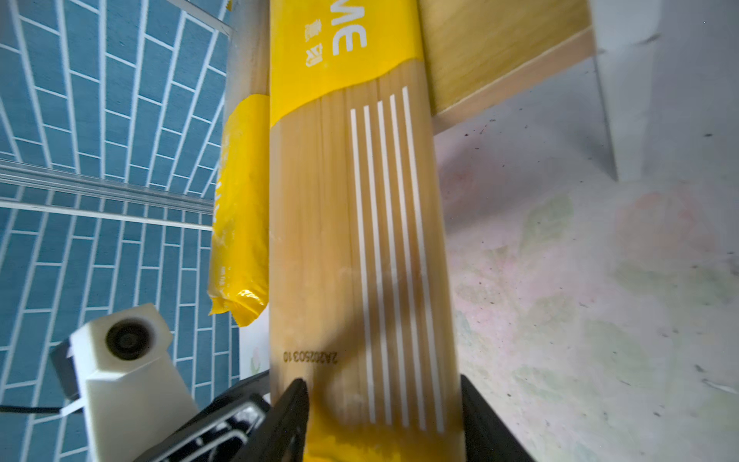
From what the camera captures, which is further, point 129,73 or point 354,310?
point 129,73

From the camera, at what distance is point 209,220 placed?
0.80 meters

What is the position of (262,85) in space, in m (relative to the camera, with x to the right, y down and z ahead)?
(-0.089, -0.115, 0.205)

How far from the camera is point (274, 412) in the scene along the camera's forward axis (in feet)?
0.25

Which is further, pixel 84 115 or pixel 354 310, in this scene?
pixel 84 115

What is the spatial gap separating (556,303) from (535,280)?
0.070ft

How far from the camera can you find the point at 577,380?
189 mm

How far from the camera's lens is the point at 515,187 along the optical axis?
0.762 feet

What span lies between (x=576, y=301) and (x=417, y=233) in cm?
18.1

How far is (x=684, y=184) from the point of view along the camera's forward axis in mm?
162

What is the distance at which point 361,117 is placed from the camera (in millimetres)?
99

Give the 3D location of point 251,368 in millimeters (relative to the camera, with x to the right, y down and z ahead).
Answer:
(-293, 280, 613)

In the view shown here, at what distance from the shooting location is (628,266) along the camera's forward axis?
17.6 cm

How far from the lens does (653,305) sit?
16.6cm

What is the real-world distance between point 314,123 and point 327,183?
0.03m

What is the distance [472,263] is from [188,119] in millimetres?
614

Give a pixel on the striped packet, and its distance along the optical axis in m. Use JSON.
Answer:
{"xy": [360, 240], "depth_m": 0.091}
